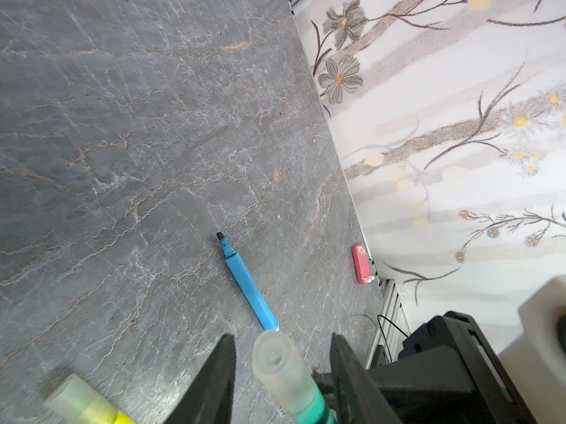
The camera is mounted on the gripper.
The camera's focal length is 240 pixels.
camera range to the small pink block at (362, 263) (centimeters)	49.1
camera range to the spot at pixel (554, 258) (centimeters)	47.2
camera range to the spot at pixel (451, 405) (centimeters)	11.7
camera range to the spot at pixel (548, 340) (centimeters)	8.2
